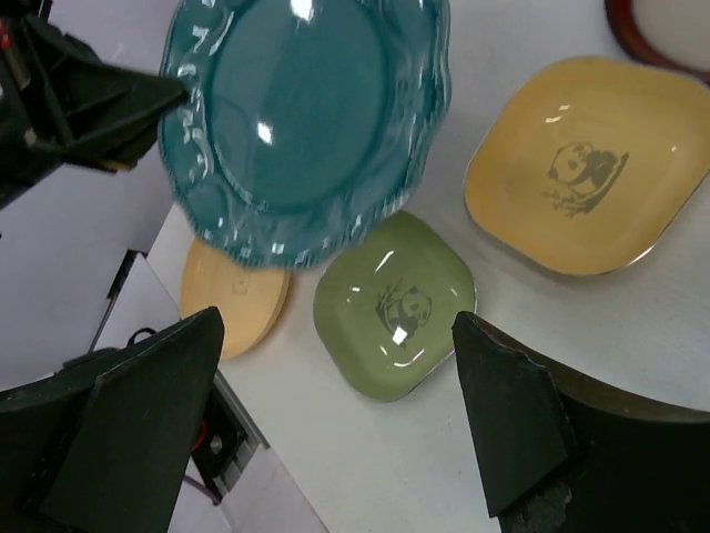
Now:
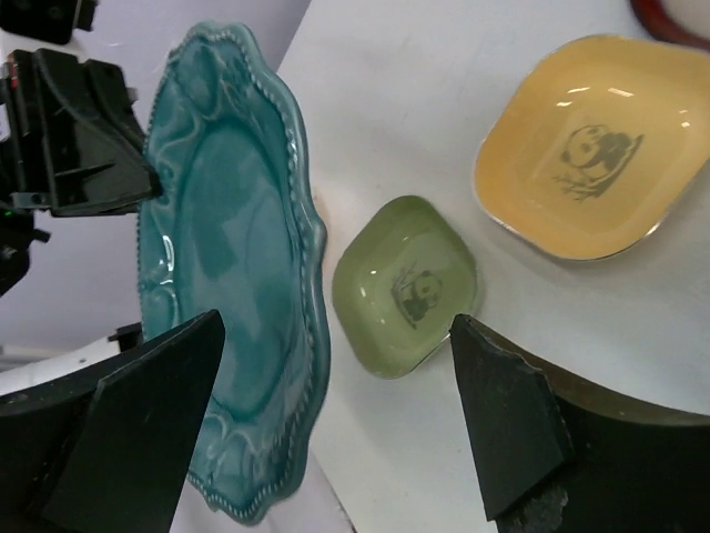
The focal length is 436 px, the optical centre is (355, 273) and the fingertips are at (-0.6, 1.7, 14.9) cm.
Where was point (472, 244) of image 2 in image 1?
[465, 258]
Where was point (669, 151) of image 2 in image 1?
[657, 169]
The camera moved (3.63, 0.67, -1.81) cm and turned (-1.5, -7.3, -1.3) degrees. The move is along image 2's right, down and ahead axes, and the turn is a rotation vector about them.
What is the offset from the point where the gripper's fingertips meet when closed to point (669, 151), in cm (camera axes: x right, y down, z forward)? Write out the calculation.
Same point in image 1: (657, 169)
Lens distortion: small
Corrected for the turn = (657, 169) rotated by (1.5, 7.3, 1.3) degrees = (753, 153)
Shift in x = 753 - 669 = 84 px
Pixels from centre = 753 - 355 = 398 px
Depth = (focal length * move right - pixels from centre * move ahead) / shift = (436 * 3.63 - 398 * (-1.81)) / 84 = (1582.68 - (-720.38)) / 84 = 2303.06 / 84 = 27.4 cm
Right of the camera: about 20.0 cm
Down from the camera: about -7.8 cm
Offset = (right, down, depth) - fingertips = (20.0, -7.8, 27.4) - (-0.6, 1.7, 14.9) = (20.6, -9.5, 12.5) cm
Between the fingers? no
